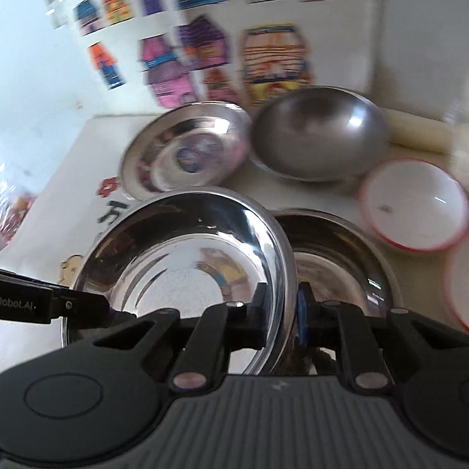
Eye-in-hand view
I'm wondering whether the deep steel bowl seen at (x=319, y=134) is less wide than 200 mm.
yes
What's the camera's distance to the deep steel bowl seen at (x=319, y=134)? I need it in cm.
28.4 cm, roughly.
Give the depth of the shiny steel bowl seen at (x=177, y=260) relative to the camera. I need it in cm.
Looks like 18.8 cm.
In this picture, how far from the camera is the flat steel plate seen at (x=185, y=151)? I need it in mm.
347 mm, roughly.
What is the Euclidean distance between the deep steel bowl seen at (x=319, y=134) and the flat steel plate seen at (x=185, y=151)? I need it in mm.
Just about 161 mm.
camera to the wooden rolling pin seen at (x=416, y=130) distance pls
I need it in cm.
Estimated at 28.3 cm.
